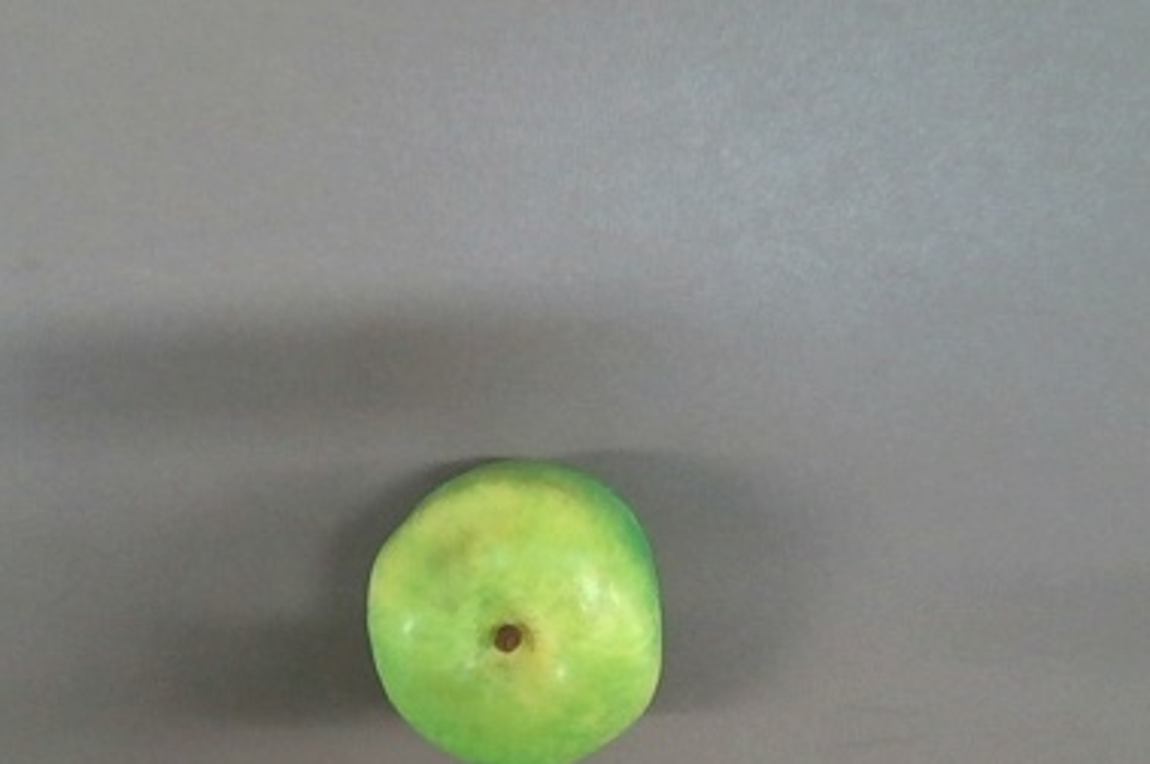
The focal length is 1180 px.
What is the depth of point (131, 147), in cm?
32.9
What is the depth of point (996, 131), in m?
0.320
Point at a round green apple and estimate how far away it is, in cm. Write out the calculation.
Pixel: (511, 592)
Endpoints: (368, 616), (659, 616)
Size in pixels = 659 − 368 = 291 px
Physical size ≈ 7.3 cm
Depth = focal length × physical size ÷ size in pixels = 1180 × 7.3 ÷ 291 = 29.6 cm
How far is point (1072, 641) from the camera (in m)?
0.350
